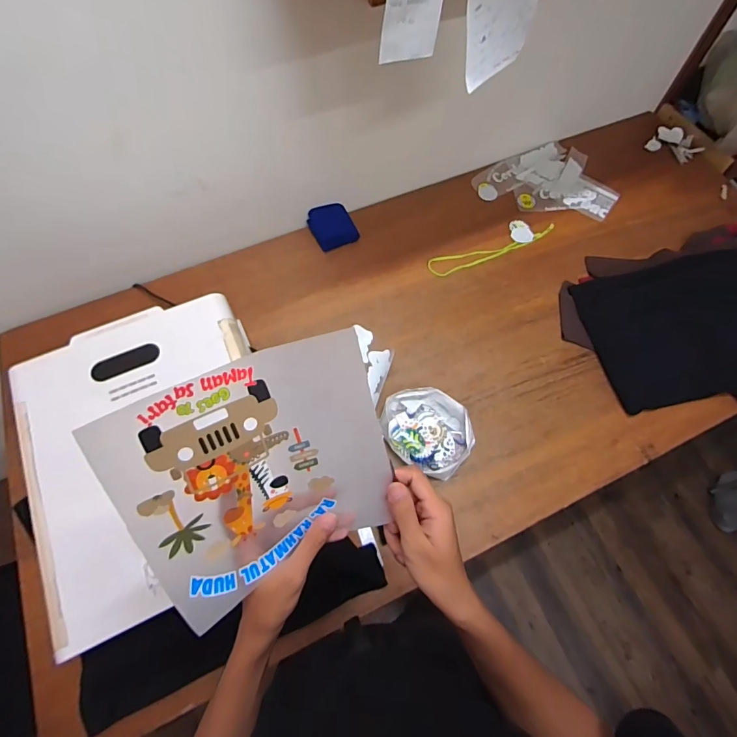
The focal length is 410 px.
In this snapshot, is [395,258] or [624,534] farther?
[624,534]

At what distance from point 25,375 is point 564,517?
1.704m

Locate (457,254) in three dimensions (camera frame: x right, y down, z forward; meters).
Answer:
(0.236, -0.302, 1.091)

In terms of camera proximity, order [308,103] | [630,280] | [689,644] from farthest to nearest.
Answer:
[689,644] → [630,280] → [308,103]

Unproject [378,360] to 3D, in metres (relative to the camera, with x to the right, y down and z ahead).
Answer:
(0.024, -0.019, 0.959)

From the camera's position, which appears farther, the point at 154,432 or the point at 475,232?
the point at 475,232

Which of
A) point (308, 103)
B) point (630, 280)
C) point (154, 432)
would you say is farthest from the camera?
point (630, 280)

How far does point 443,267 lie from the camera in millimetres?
1079

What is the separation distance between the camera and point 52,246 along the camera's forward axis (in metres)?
0.930

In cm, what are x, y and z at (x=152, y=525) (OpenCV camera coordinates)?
(-16.3, 11.9, 31.1)

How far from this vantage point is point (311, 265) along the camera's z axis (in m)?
1.100

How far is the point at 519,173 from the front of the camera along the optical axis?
1.241 meters

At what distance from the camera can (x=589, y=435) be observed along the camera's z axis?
2.921 ft

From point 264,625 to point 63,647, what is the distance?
1.429 feet

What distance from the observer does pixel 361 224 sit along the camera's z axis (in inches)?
44.87

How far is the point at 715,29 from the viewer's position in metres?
1.173

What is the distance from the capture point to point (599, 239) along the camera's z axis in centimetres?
112.7

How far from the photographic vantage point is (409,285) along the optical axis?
1.063 m

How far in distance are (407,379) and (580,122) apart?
1.032 meters

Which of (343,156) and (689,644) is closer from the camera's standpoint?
(343,156)

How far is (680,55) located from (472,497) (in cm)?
143.5

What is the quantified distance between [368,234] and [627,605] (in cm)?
158.5

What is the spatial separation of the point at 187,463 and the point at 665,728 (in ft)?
1.540
